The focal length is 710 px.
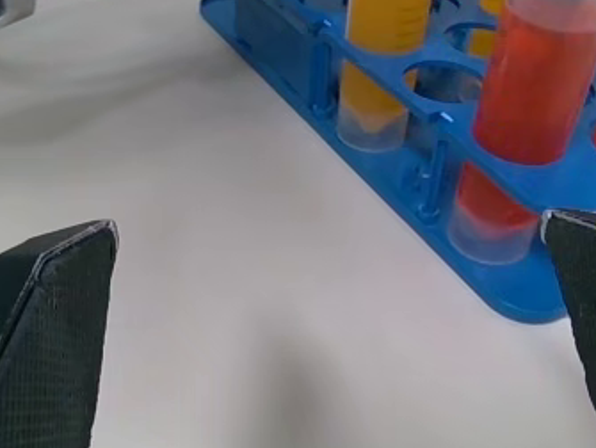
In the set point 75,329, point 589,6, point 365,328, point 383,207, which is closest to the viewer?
point 75,329

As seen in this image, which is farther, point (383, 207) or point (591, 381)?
point (383, 207)

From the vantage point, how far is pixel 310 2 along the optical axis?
276 millimetres

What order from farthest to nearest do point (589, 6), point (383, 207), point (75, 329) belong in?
point (383, 207) > point (589, 6) > point (75, 329)

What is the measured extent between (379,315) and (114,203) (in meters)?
0.099

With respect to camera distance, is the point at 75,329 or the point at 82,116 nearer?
the point at 75,329

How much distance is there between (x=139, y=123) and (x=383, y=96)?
0.319 feet

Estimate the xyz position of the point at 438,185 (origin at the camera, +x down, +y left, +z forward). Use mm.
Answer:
(-13, -46, 232)

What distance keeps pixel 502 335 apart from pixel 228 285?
0.084 metres

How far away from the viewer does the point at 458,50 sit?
0.894ft

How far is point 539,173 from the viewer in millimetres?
201

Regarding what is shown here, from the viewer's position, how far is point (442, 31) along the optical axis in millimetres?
262

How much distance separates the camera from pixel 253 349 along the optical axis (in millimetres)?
198

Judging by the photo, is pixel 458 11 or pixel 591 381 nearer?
pixel 591 381

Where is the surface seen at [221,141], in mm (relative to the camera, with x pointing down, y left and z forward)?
(-32, 30, 276)

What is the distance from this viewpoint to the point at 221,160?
0.871 ft

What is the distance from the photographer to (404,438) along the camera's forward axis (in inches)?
7.11

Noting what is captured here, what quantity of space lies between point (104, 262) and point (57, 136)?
0.187 m

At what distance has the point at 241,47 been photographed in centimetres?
32.2

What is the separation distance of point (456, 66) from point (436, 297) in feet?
0.266

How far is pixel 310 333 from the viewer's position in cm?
20.5

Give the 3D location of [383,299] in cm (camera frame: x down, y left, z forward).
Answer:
(2.3, -2.6, 21.8)

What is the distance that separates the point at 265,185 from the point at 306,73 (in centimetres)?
5.4
